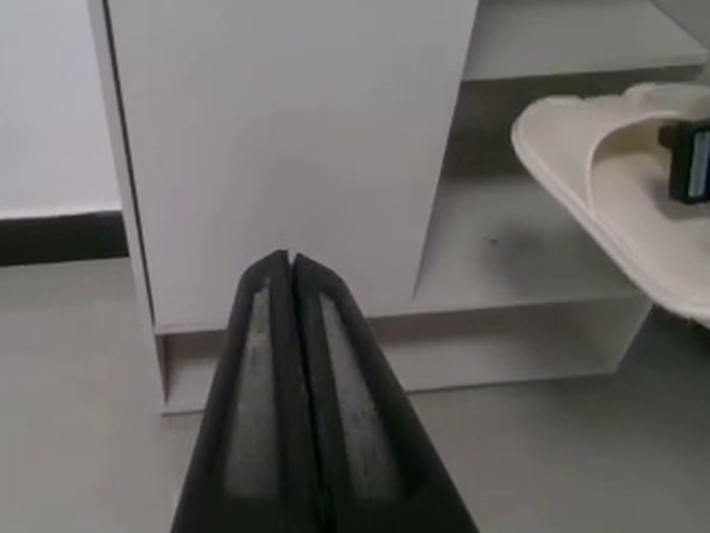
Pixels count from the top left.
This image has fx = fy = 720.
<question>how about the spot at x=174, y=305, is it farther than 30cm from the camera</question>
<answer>yes</answer>
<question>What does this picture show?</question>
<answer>A robot gripper points toward a white cabinet with open shelves, with a cream-coloured slipper-like object at the right.</answer>
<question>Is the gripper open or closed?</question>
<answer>It is closed.</answer>
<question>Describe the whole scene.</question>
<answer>A white cabinet with a flat front panel and open shelves on its right side stands on a grey floor. A dark gripper reaches in from the bottom of the view, and a cream-coloured object that looks like a slipper is at the right edge with a small black item against it. On the left there is a white wall with a black strip along its base.</answer>
